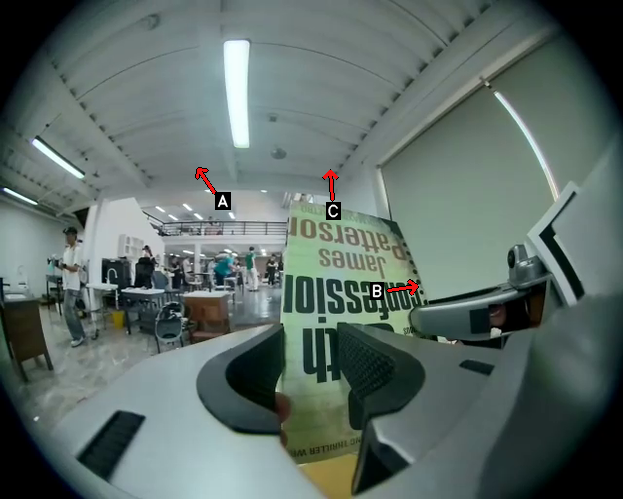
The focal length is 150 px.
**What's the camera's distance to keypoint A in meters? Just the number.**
2.00

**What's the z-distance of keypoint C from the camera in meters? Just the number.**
2.53

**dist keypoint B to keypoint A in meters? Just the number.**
3.13

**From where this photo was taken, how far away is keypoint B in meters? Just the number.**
0.13

